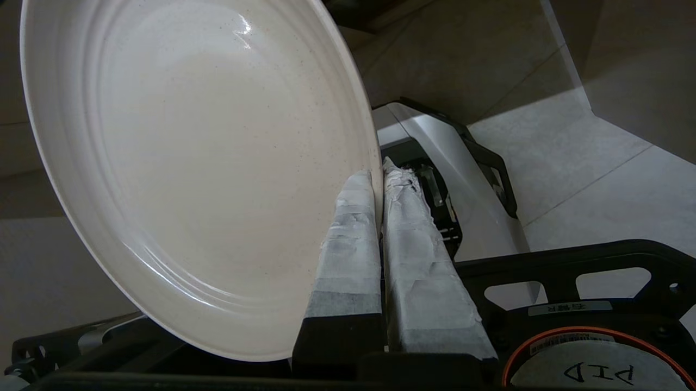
What is the depth value of point (x=590, y=98) (cm)?

about 78.3 cm

Which is at a greater distance from the camera, point (x=529, y=103) or point (x=617, y=74)?

point (x=529, y=103)

Range to point (x=415, y=70) (cm)?

about 95.8 cm

Estimate the distance that separates point (x=415, y=70) and point (x=597, y=133). In cm, please.

about 48.6 cm

Q: distance between point (x=590, y=98) and point (x=529, y=103) (cm)?

about 14.1 cm

